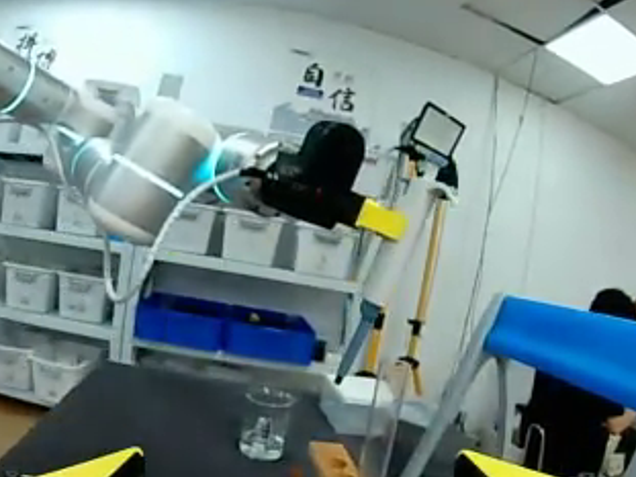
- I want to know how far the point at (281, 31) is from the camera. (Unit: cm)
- That's 257.6 cm.
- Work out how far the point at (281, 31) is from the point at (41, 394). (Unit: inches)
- Looks like 99.5 in.
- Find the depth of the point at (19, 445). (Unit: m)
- 0.365 m, roughly.
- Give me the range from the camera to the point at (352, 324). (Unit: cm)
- The camera is 248.6 cm from the point at (352, 324).
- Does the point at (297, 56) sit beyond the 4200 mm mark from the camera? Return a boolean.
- false
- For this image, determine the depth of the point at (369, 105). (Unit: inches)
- 104.6 in or so.
